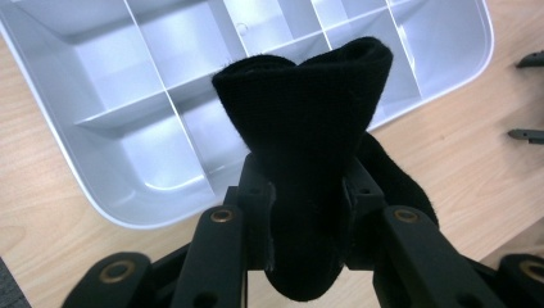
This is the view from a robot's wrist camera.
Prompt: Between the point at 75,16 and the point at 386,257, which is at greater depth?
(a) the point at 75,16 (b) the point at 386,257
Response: (a) the point at 75,16

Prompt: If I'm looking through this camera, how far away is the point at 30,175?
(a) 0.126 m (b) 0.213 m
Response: (b) 0.213 m

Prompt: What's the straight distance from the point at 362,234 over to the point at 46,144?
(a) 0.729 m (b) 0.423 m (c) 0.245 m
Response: (c) 0.245 m

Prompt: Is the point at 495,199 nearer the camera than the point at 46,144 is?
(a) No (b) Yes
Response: (a) No

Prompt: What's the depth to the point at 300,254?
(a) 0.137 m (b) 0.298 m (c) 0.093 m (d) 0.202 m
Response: (c) 0.093 m

